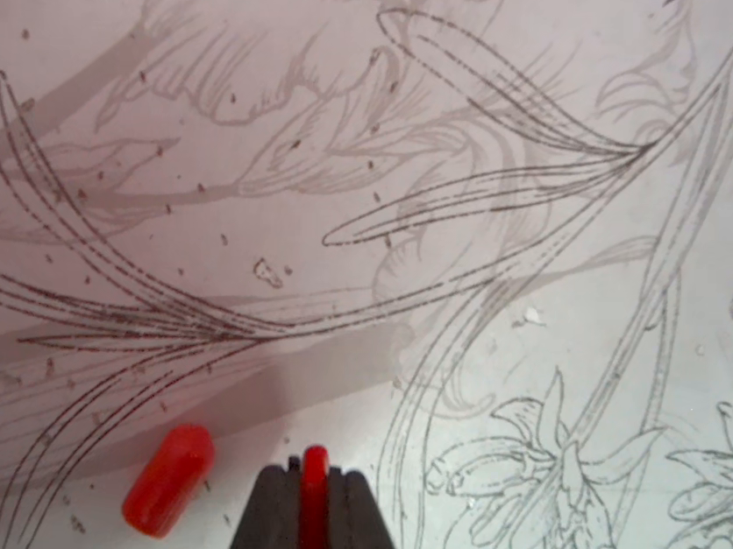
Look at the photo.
how far between the point at (215, 2) and the point at (640, 150)
Report lengths in centimeters. Answer in JSON.
=> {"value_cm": 8.9}
Distance of the point at (199, 448) from the lens in centimeters? Answer in JSON.
=> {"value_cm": 10.9}
What depth does the camera see the point at (640, 150) at in centimeters? Answer in JSON.
=> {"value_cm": 12.4}
Depth of the point at (95, 107) from the viewer in centimeters? Answer in JSON.
=> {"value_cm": 9.4}
